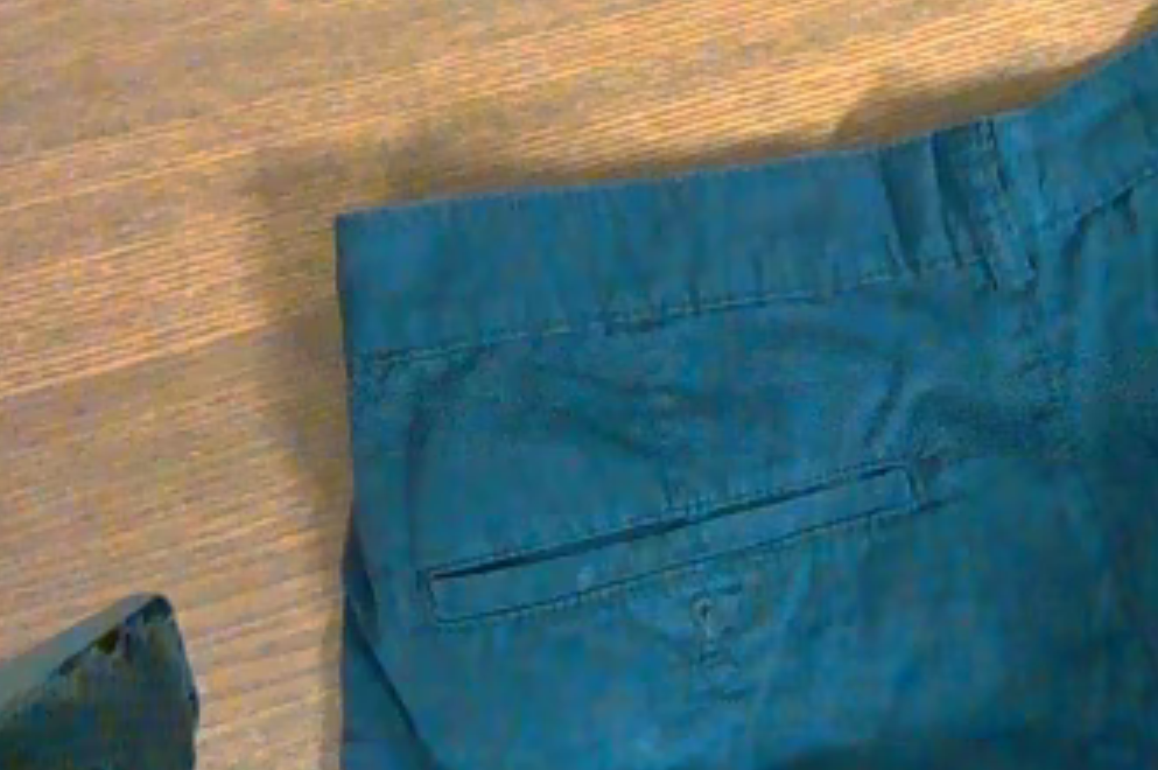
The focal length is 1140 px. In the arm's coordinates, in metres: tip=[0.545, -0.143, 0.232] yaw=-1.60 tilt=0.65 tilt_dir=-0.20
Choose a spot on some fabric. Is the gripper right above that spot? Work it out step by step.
Fabric: at (890, 442)
Going straight down, the gripper lands at: (634, 518)
Offset right in the image ≈ 0.075 m
Offset up in the image ≈ 0.022 m
Image right, in the arm's axes = (cos(yaw), sin(yaw)) = (cos(-1.60), sin(-1.60)) = (-0.029, -1.000)
Image up, in the arm's axes = (-sin(yaw), cos(yaw)) = (1.000, -0.029)
Move = offset right · image right + offset up · image up = 0.075 · (-0.029, -1.000) + 0.022 · (1.000, -0.029) = (0.020, -0.076) m
Goal = tip + move = (0.545, -0.143) + (0.020, -0.076) = (0.565, -0.219) m
Length of the move = √(0.020² + (-0.076)²) = 0.079 m
Lined up (within 0.02 m)? 0.079 ≥ 0.02, so no
